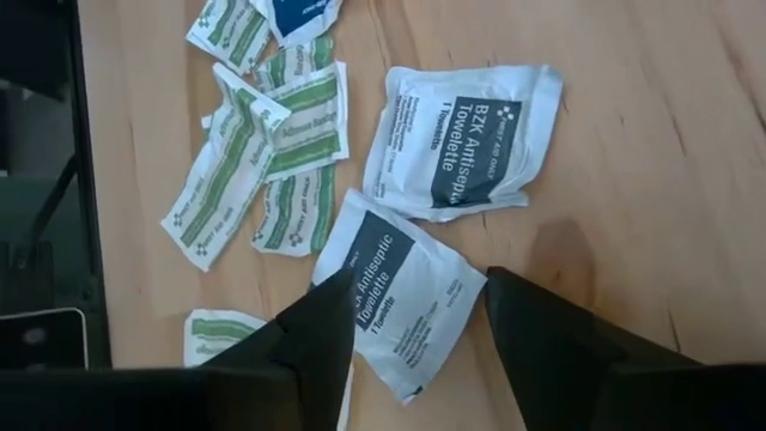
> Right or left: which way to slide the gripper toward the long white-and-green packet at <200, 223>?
That's left.
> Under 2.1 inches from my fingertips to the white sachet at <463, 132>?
yes
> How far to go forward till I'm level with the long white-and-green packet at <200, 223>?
Still 0.055 meters.
